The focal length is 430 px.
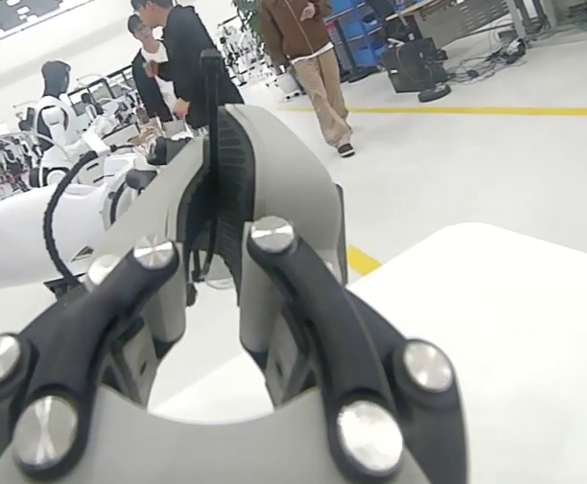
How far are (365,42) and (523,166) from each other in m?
3.135

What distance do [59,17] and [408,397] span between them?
743.1 cm

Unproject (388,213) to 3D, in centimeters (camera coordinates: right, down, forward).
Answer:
(45.5, -17.2, 228.4)

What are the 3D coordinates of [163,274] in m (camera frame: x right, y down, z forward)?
(-0.026, 0.006, 0.085)

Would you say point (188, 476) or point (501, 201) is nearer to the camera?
point (188, 476)

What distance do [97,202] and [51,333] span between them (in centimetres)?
27.4

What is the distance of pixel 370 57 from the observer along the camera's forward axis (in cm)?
479.0

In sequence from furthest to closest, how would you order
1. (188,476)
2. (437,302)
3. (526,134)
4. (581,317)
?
(526,134) → (437,302) → (581,317) → (188,476)

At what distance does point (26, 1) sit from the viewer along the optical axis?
17.734ft

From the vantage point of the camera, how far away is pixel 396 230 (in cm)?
212.3

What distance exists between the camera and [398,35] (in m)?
3.920

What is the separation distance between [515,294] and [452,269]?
8.6 centimetres

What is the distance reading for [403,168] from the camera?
265.7 cm

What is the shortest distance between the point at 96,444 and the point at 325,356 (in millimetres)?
36

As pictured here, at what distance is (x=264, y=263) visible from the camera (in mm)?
86

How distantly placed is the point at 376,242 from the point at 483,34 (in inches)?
126.50

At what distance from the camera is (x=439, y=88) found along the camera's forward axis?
3.493 metres

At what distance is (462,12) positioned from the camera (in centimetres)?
380.3

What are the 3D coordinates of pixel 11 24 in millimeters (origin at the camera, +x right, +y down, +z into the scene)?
(-4386, -3325, 5418)

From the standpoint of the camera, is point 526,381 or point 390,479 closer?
point 390,479

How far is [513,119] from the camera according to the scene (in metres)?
2.665

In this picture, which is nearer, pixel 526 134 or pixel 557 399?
pixel 557 399

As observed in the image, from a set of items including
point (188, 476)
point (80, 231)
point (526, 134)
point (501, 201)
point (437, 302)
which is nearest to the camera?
point (188, 476)
